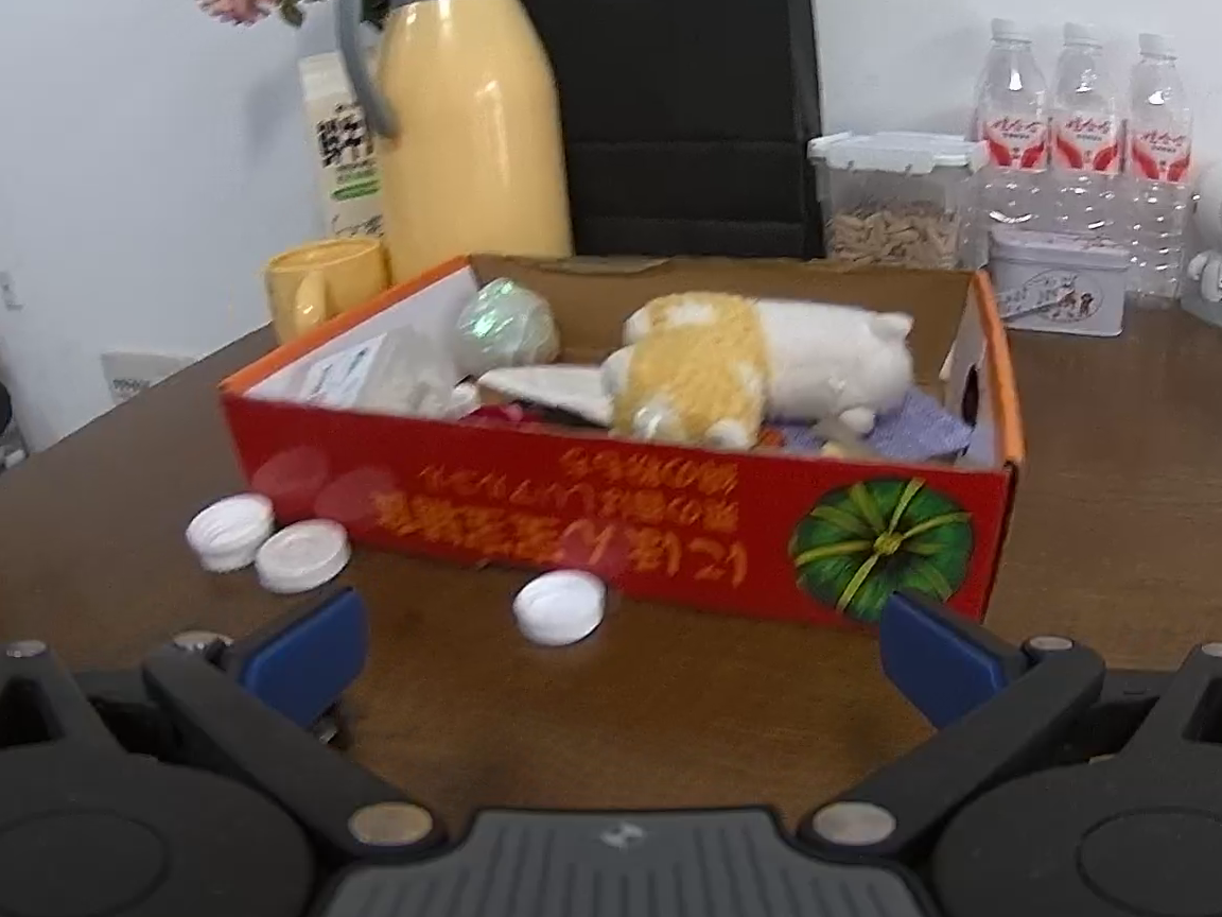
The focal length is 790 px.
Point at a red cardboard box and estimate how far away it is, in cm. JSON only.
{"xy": [626, 522], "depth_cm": 27.0}
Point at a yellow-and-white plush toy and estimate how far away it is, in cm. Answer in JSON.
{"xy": [732, 363], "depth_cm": 28.8}
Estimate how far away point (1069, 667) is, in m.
0.078
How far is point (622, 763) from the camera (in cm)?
21.8
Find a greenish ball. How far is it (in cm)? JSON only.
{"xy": [509, 321], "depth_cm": 45.3}
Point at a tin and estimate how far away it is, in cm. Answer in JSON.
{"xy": [1055, 283], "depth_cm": 49.3}
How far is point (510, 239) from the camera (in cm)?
53.4
